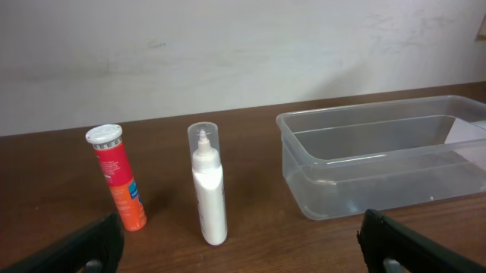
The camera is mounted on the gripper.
After releasing the white bottle at [206, 162], which way in the camera image should the wrist move to get to the white cap at [103, 133], right or left?
left

Sweeping the white cap at [103, 133] away from the white bottle at [206, 162] means moving it which way in the image, right or left?
left

Panning which way, right or left, would bring the container at [382, 155] through the centre of the view before it exits?
right

